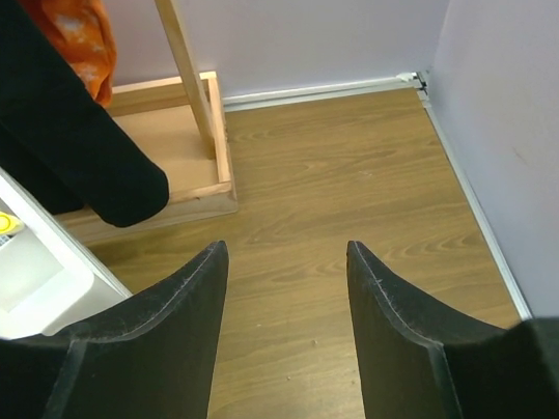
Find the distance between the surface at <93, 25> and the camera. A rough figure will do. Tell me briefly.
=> The distance from the camera to the surface at <93, 25> is 0.43 metres.
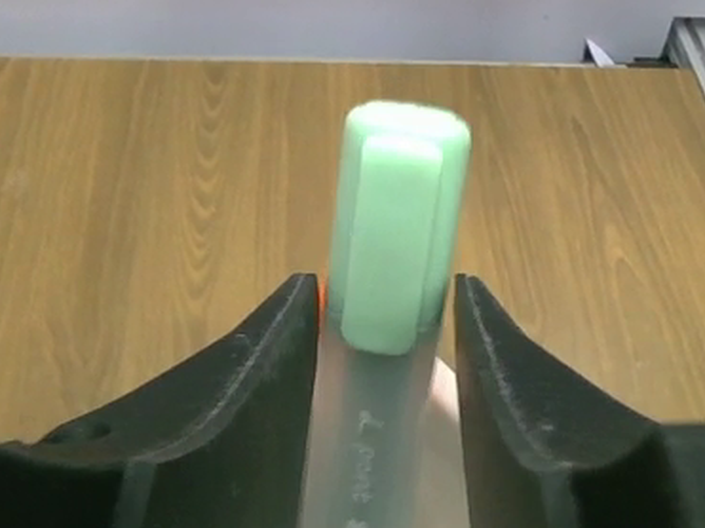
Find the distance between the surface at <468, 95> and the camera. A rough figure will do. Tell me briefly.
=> The distance from the camera to the surface at <468, 95> is 0.60 metres.
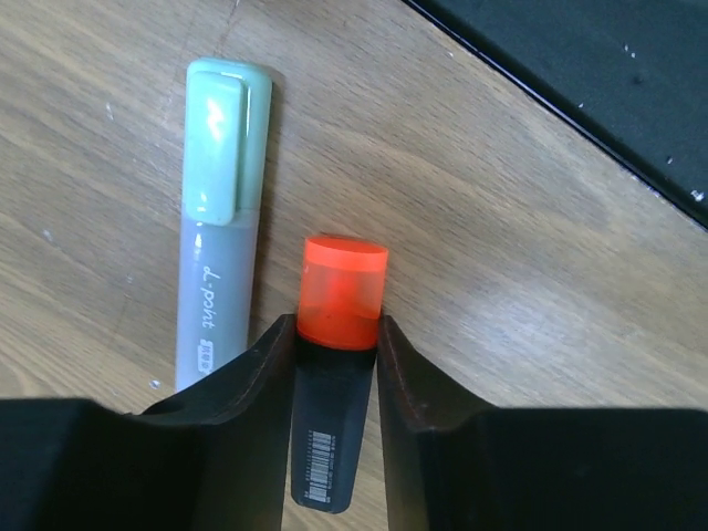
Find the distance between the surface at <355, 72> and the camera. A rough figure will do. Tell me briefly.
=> The distance from the camera to the surface at <355, 72> is 0.13 metres.
